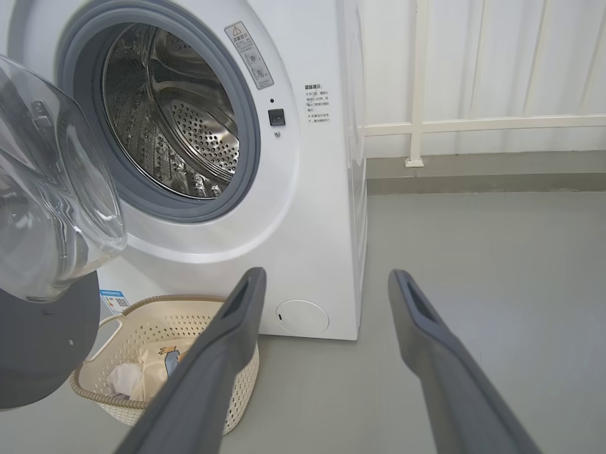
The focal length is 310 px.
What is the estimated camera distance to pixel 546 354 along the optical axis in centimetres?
55.2

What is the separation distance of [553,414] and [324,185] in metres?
0.509

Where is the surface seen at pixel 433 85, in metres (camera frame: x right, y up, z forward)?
(0.470, 0.509, 1.096)

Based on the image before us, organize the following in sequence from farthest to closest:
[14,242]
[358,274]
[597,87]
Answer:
[597,87] > [358,274] > [14,242]

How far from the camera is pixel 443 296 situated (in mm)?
715

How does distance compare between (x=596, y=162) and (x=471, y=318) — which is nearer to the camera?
(x=471, y=318)

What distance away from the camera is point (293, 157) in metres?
0.452

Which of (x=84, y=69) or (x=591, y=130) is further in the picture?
(x=591, y=130)

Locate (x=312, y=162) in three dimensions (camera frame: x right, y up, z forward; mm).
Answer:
(13, 90, 435)

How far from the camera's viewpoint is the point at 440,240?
90.5cm

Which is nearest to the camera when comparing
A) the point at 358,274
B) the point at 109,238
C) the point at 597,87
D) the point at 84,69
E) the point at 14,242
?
the point at 14,242

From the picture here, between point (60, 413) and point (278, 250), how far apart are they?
0.528 meters

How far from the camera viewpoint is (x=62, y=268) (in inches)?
12.27

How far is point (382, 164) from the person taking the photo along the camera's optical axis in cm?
122.1

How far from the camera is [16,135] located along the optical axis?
29.1cm

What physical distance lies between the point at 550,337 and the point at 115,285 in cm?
90.0

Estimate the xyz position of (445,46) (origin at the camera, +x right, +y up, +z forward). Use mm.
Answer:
(484, 613, 1025)

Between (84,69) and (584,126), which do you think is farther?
(584,126)

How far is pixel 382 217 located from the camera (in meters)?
1.060

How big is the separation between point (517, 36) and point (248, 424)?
1303 millimetres

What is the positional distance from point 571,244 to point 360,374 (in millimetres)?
699

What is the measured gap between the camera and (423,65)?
1014 mm

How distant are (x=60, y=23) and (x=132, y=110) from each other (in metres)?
0.155
